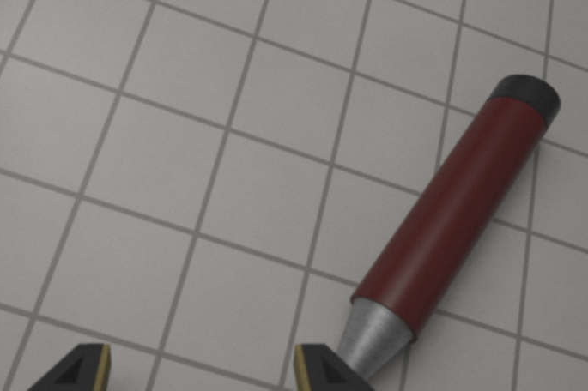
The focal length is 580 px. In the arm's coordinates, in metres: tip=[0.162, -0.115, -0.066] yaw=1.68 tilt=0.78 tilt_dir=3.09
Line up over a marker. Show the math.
Marker: pixel (446, 223)
Going straight down, the gripper lands at: (189, 355)
Offset right in the picture ≈ 0.060 m
Offset up in the picture ≈ 0.030 m
Picture right, in the arm's axes = (cos(yaw), sin(yaw)) = (cos(1.68), sin(1.68)) = (-0.109, 0.994)
Picture up, in the arm's axes = (-sin(yaw), cos(yaw)) = (-0.994, -0.109)
Move = offset right × picture right + offset up × picture up = 0.060 × (-0.109, 0.994) + 0.030 × (-0.994, -0.109) = (-0.036, 0.056) m
New position = tip + move = (0.162, -0.115) + (-0.036, 0.056) = (0.126, -0.059) m
Distance to move = √((-0.036)² + 0.056²) = 0.067 m
Already lined up (within 0.02 m)? 0.067 ≥ 0.02, so no
